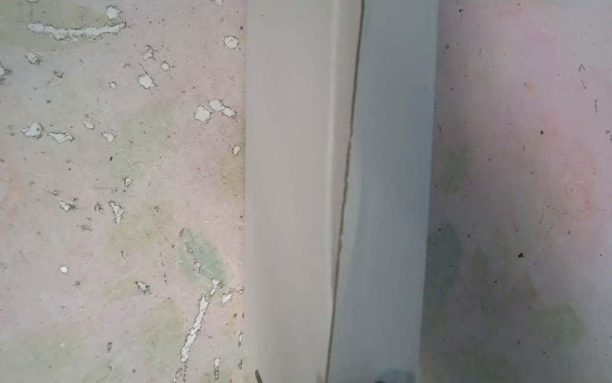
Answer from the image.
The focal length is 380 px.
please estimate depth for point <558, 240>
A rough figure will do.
27 cm

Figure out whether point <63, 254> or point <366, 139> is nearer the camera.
Point <366, 139>

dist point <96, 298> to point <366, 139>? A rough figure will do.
17 cm

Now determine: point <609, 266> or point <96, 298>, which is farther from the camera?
Point <609, 266>

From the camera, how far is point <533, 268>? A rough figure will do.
27 cm

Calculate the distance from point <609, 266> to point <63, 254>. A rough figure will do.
37 cm

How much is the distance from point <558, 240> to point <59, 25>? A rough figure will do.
34 cm

